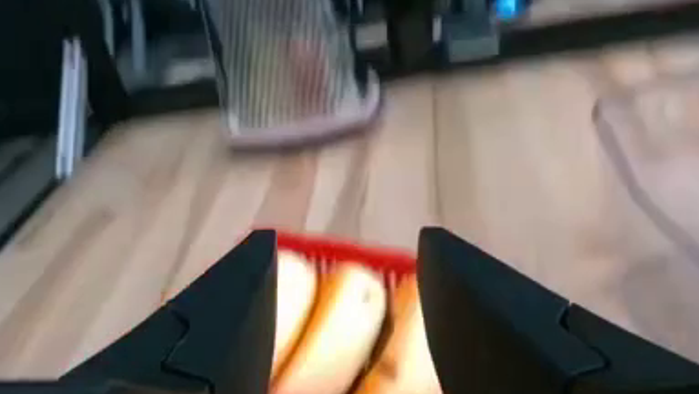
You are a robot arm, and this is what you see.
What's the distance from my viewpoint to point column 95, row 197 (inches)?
It's roughly 21.5 inches from the lens.
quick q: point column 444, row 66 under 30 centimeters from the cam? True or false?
False.
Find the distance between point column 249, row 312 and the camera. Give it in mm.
I'd say 74 millimeters.
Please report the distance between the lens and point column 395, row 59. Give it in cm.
Close to 62.5 centimeters.
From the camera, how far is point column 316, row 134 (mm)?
Looks like 535 millimeters.
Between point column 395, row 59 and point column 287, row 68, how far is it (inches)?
They're about 5.9 inches apart.
